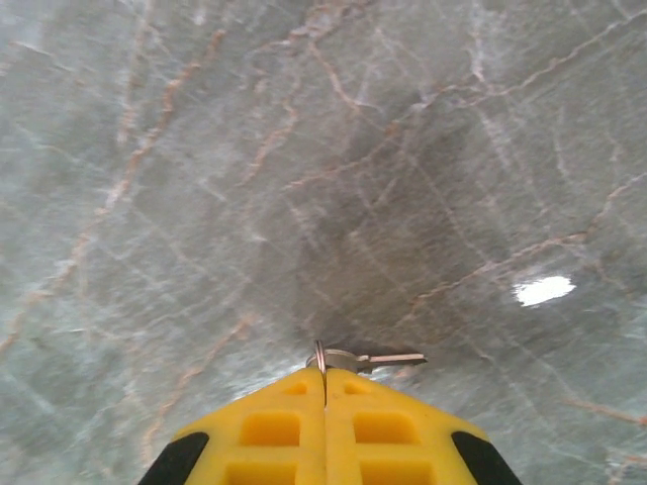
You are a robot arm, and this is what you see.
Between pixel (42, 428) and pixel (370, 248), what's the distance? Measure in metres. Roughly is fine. 0.13 metres
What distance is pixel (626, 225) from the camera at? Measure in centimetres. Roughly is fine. 8 centimetres
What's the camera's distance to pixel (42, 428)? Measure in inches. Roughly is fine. 5 inches
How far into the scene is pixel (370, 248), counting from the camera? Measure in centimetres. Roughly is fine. 10 centimetres
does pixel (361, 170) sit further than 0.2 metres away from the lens No
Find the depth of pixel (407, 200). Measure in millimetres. 91 millimetres
